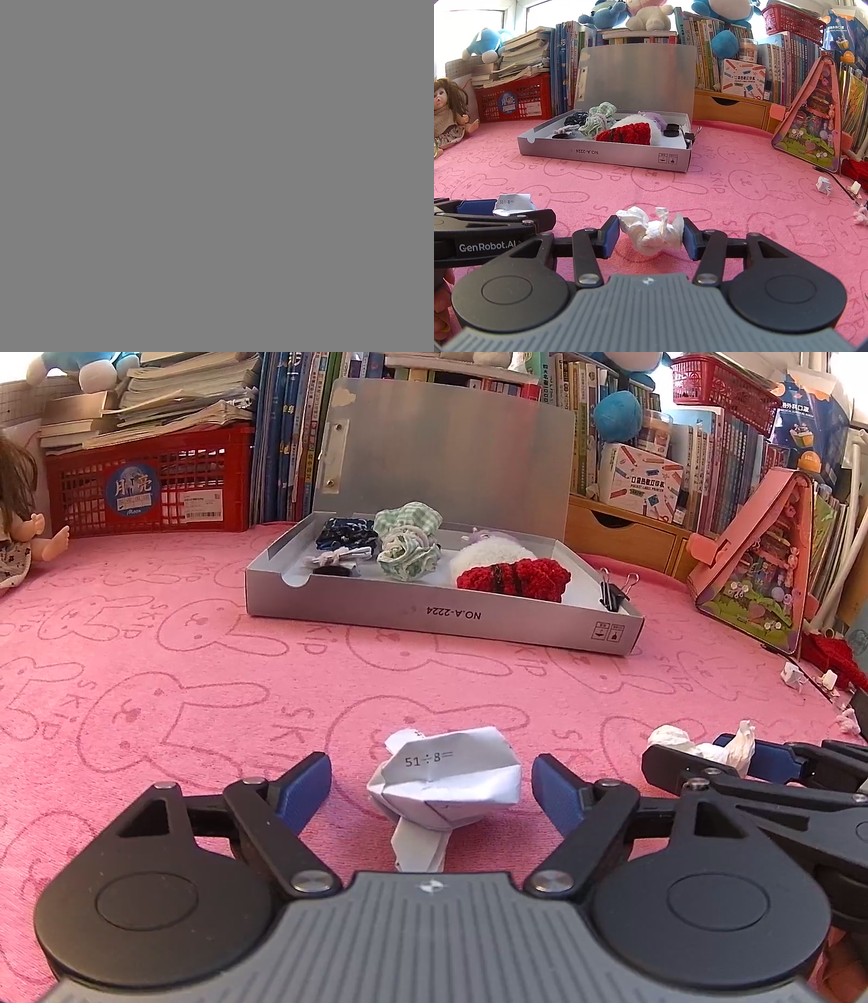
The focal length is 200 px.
Question: How far does pixel x=813, y=166 lie from the point of view of this shot?
Answer: That's 13.1in.

Question: Tell me how far into the scene the crumpled white tissue wad seen at x=654, y=232 sits, measured from the camera.
Answer: It's about 4.8in away.

Question: At what distance from the camera does pixel x=543, y=47 appear?
Answer: Looks like 17.5in.

Question: distance from camera to pixel x=497, y=69?
Answer: Depth: 18.6in.

Question: How much distance separates the camera from pixel x=558, y=45?
Answer: Estimated at 17.7in.

Question: How far away does pixel x=578, y=29 sit from the point where this was shot?
Answer: The camera is 17.5in from pixel x=578, y=29.

Question: How far from the crumpled white tissue wad seen at x=654, y=232 is pixel x=558, y=45?
Answer: Looks like 22.7in.

